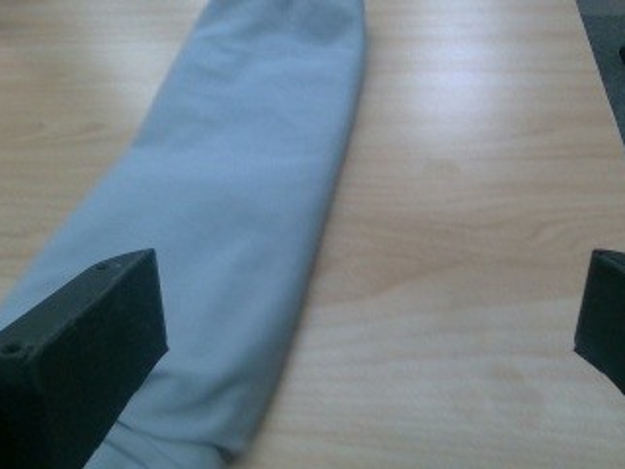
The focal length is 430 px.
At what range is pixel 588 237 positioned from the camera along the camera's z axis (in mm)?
193

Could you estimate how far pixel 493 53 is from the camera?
0.931 feet

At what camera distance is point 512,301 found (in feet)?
0.60

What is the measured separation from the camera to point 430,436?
0.16 meters

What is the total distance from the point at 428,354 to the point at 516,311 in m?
0.04

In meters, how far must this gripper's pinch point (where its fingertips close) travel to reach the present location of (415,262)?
0.10

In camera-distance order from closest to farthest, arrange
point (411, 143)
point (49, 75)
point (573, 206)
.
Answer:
point (573, 206), point (411, 143), point (49, 75)

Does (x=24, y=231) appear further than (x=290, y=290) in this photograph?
Yes

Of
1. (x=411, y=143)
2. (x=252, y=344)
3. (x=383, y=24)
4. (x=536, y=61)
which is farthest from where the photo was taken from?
(x=383, y=24)

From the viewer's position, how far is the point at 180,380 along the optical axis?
0.17 meters

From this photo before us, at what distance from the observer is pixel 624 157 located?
216 mm

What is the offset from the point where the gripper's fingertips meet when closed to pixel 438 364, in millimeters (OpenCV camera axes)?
(38, 47, 61)

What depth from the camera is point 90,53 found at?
14.78 inches

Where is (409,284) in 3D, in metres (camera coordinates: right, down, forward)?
(0.045, 0.023, 0.196)

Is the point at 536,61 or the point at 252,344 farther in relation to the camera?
the point at 536,61

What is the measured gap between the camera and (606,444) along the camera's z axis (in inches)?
5.76

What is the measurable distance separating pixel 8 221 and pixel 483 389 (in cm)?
28.3

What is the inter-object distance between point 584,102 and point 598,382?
0.17 metres

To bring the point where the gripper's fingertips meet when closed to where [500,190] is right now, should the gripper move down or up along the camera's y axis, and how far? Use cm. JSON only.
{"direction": "up", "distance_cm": 2.9}

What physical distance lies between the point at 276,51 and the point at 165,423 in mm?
246

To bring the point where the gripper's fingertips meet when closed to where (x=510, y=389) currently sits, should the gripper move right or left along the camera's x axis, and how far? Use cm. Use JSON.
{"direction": "right", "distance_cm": 6.4}

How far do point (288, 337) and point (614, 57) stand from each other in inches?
56.39

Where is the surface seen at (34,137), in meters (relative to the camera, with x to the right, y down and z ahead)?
(-0.201, -0.070, 0.316)

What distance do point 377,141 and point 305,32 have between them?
0.12 metres

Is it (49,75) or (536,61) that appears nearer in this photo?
(536,61)

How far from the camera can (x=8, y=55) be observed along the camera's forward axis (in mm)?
397

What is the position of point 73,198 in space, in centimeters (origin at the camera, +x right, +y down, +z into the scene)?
(-14.8, -2.2, 27.1)
